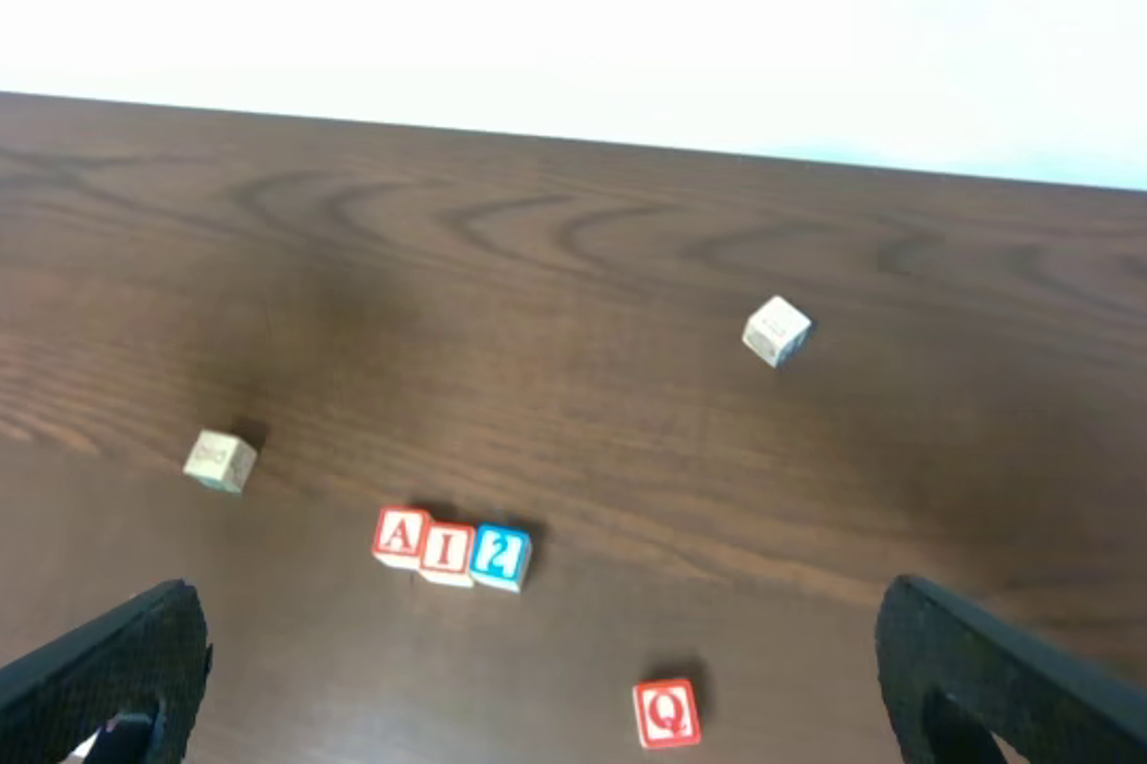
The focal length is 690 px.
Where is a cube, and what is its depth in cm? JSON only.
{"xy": [661, 699], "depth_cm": 36.4}
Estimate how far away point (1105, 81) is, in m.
0.463
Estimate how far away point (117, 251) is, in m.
0.590
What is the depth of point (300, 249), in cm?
57.1
